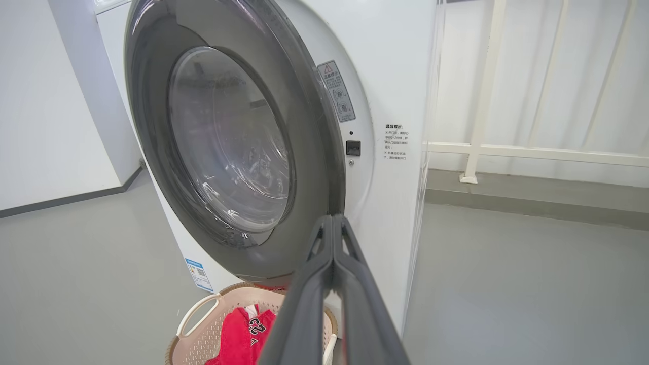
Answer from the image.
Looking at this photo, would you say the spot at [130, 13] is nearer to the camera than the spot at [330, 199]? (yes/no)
no
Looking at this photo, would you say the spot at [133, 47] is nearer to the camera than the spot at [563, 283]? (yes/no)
yes
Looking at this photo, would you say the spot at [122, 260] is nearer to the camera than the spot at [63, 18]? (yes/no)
yes
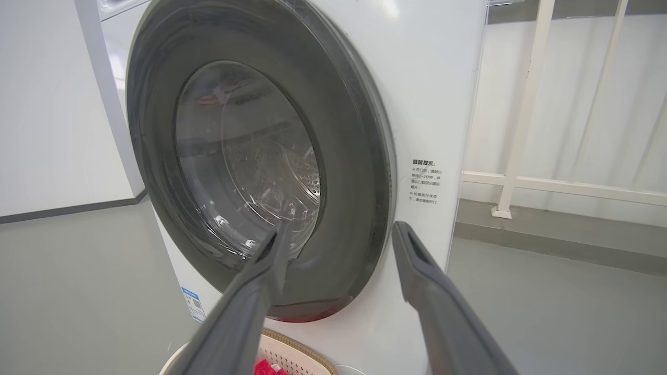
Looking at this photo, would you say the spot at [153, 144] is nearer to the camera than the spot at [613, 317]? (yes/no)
yes
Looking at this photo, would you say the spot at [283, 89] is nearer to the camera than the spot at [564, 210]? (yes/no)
yes
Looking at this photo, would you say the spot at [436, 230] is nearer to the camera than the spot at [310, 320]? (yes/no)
yes
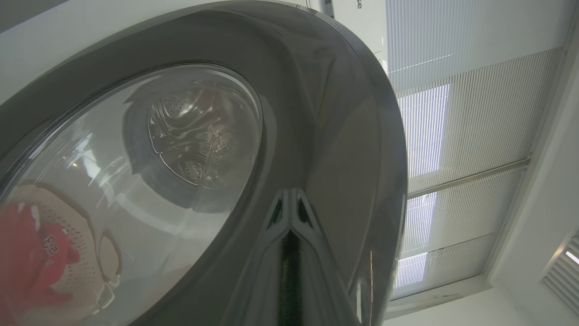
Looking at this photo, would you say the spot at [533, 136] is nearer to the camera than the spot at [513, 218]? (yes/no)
yes
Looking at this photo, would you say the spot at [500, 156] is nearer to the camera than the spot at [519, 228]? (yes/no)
yes
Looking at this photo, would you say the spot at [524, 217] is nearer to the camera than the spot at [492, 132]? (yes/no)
no
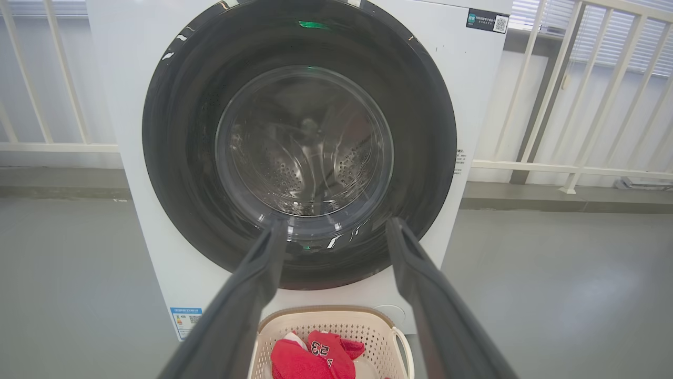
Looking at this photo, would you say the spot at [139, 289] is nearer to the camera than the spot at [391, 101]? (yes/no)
no
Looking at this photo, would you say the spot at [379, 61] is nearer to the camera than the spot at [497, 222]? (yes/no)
yes
